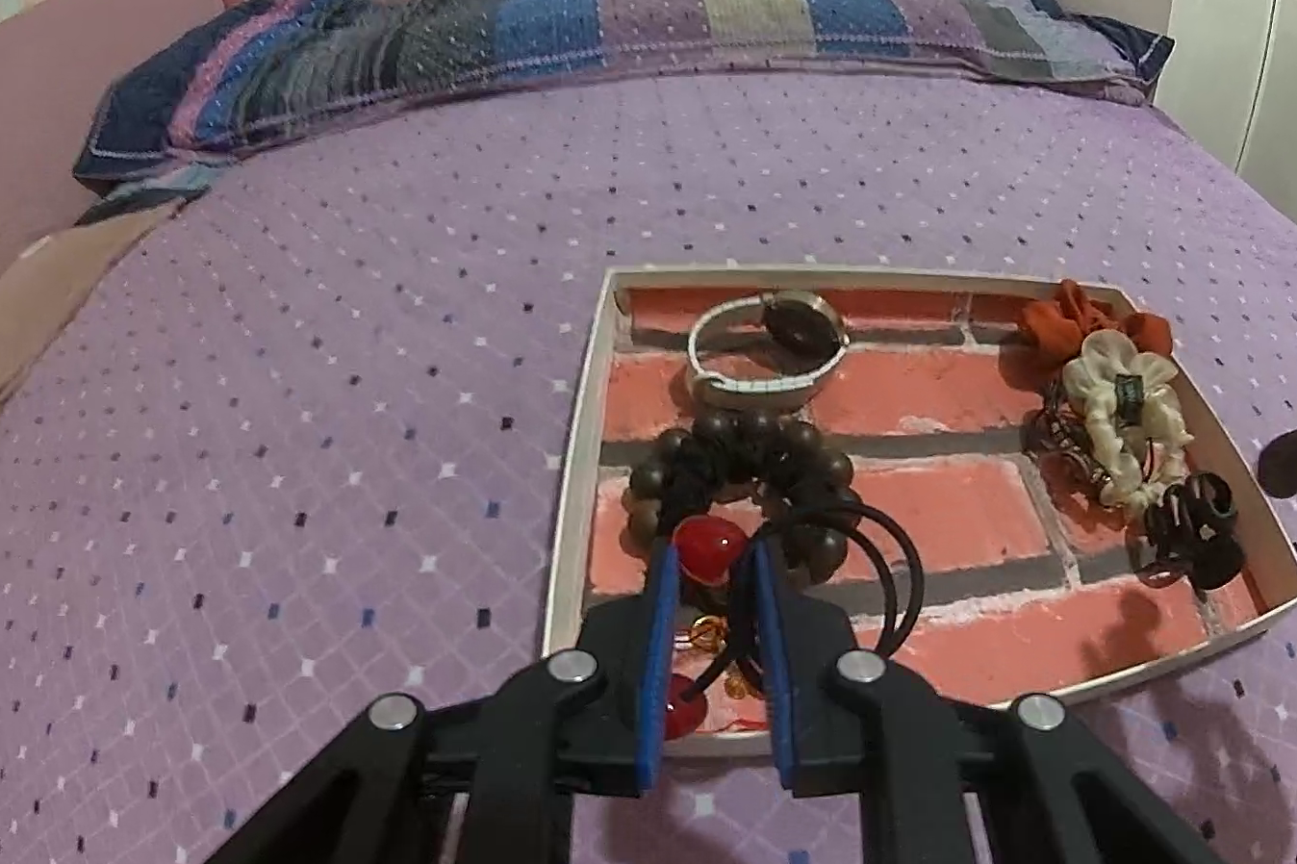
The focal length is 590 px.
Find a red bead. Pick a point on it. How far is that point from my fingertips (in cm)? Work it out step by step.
Where the fingertips would meet: pixel (711, 553), depth: about 13.1 cm
Red bead: pixel (708, 542), depth: about 12.6 cm
Forward = object depth - fingertip depth = 12.6 - 13.1 = -0.5 cm
Right of the fingertips: about -0.1 cm
Down from the fingertips: about -0.4 cm
Straight-line distance = sqrt(forward^2 + right^2 + down^2) = sqrt((-0.5)^2 + (-0.1)^2 + (-0.4)^2) = 0.6 cm
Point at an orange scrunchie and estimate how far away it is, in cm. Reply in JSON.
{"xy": [1055, 325], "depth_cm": 28.6}
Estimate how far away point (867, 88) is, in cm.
75.3
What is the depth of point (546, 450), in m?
0.271
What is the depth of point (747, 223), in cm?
42.5
